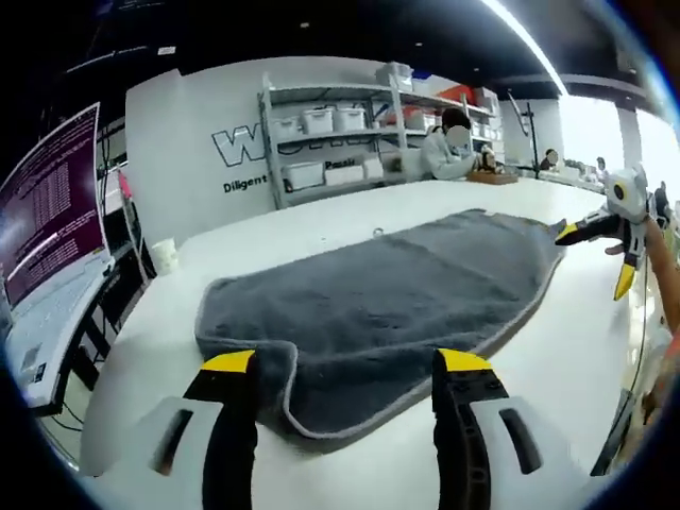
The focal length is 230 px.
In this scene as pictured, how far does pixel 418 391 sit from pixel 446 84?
4989 mm

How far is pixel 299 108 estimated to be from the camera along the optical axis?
229.4 cm

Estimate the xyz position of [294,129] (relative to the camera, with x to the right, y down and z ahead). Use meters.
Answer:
(-0.502, -1.279, 2.013)

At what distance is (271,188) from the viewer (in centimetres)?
250.7

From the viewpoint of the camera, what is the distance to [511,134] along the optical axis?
379.8cm

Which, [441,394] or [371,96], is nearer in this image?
[441,394]

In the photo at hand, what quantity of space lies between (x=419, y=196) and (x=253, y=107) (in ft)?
7.796

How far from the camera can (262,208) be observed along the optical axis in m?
2.533

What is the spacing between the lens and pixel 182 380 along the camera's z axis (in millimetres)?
169

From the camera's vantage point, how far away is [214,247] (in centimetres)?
63.4

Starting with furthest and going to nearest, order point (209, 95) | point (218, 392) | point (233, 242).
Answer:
point (209, 95)
point (233, 242)
point (218, 392)

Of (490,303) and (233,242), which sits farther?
(233,242)

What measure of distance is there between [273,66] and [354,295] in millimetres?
3075

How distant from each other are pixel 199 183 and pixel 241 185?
0.522m

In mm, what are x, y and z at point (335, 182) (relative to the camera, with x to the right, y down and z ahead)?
(-97, -800, 2416)

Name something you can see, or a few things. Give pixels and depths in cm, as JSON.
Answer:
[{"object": "towel", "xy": [393, 296], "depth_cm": 26.0}, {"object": "shelf", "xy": [329, 135], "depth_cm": 200.9}, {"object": "tabletop", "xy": [351, 218], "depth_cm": 66.8}]

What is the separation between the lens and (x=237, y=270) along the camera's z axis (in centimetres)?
42.3

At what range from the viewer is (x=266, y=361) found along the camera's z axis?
18.3cm
